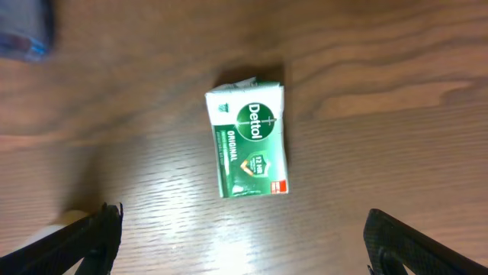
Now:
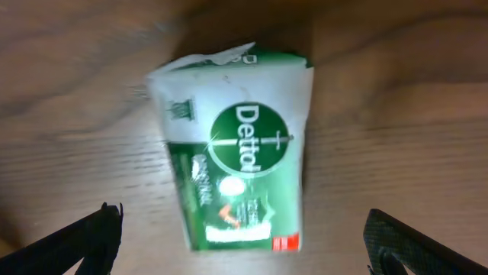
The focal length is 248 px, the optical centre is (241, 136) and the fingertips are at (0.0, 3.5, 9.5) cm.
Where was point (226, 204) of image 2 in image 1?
[244, 160]
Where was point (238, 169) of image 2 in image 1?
[250, 138]
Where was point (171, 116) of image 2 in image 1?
[218, 111]
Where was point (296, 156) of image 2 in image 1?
[279, 129]
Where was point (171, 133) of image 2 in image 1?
[217, 120]
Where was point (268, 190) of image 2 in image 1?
[266, 150]
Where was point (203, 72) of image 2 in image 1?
[233, 90]
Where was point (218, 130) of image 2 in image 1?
[240, 117]
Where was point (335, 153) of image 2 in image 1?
[303, 138]
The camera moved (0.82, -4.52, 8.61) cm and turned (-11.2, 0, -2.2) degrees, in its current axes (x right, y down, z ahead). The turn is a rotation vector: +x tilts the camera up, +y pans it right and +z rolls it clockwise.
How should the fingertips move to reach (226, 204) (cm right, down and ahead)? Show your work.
Same point in image 1: (244, 160)
Lens distortion: small
With the camera's turn undone = (244, 160) rotated by (11.2, 0, 2.2) degrees = (244, 111)
Parallax in y = 111 - 204 = -93 px
Pixels from centre = 111 - 136 = -25 px
Depth = (focal length × move down - pixels from centre × move ahead) / parallax = (248 × (-4.52) - (-25) × 8.61) / (-93) = (-1120.96 - (-215.25)) / (-93) = -905.71 / (-93) = 9.7 cm
Right of the camera = (x - centre x) × depth / focal length = (226 - 241) × 9.7 / 248 = -0.6 cm
Down from the camera = (y - centre y) × depth / focal length = (204 - 136) × 9.7 / 248 = 2.7 cm
Offset = (right, down, depth) - fingertips = (-0.6, 2.7, 9.7) - (0.0, 3.5, 9.5) = (-0.6, -0.8, 0.2) cm
Would closing now pinch that exact spot? maybe
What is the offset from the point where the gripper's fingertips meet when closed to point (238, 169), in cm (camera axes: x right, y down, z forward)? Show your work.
Same point in image 1: (250, 138)
Lens distortion: small
With the camera's turn undone = (250, 138) rotated by (11.2, 0, 2.2) degrees = (251, 89)
Parallax in y = 89 - 169 = -80 px
Pixels from centre = 89 - 136 = -47 px
Depth = (focal length × move down - pixels from centre × move ahead) / parallax = (248 × (-4.52) - (-47) × 8.61) / (-80) = (-1120.96 - (-404.67)) / (-80) = -716.29 / (-80) = 9.0 cm
Right of the camera = (x - centre x) × depth / focal length = (238 - 241) × 9.0 / 248 = -0.1 cm
Down from the camera = (y - centre y) × depth / focal length = (169 - 136) × 9.0 / 248 = 1.2 cm
Offset = (right, down, depth) - fingertips = (-0.1, 1.2, 9.0) - (0.0, 3.5, 9.5) = (-0.1, -2.3, -0.5) cm
Would closing now pinch that exact spot? no
